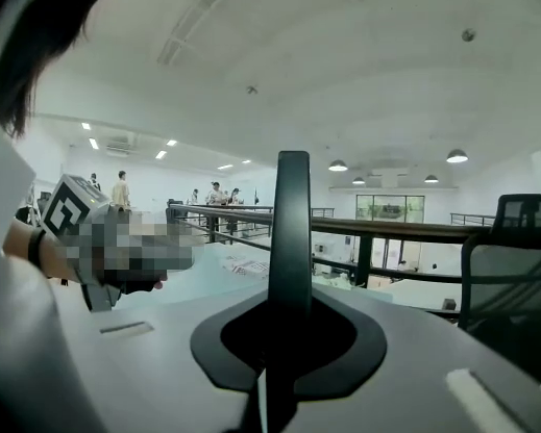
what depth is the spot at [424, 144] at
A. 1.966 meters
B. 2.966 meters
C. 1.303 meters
B

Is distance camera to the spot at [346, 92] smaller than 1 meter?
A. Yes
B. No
B

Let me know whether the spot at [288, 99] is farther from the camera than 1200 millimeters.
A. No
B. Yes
B

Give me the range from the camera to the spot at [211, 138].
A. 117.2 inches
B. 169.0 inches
A

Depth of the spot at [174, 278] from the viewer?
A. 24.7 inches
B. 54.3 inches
A

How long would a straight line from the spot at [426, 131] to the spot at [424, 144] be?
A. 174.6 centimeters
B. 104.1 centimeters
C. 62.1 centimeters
C

